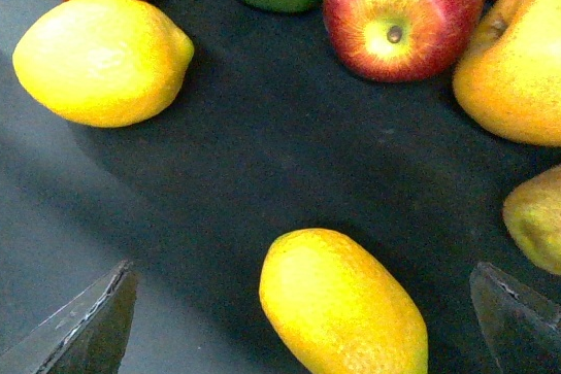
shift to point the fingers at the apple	right 6 cm / up 5 cm
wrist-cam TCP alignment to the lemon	right 2 cm / down 5 cm
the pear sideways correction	right 12 cm
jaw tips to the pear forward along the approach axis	7 cm
